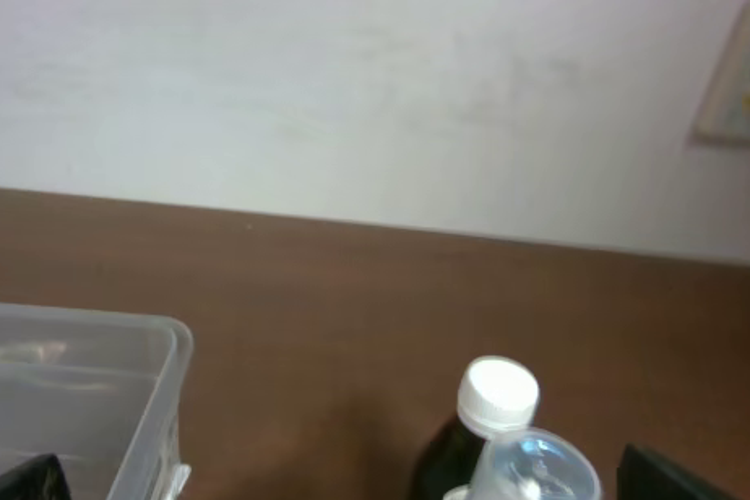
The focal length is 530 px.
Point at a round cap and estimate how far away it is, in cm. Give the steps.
Location: (497, 400)
Opposite edges: (484, 437), (510, 360)
Apparent size = √((510 - 484)² + (437 - 360)²) = 81 px
Actual size ≈ 3.4 cm
Depth = focal length × actual size / apparent size = 530 × 3.4 / 81 = 22.2 cm
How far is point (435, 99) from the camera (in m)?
0.55
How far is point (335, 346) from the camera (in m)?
0.42
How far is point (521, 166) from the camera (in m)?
0.58
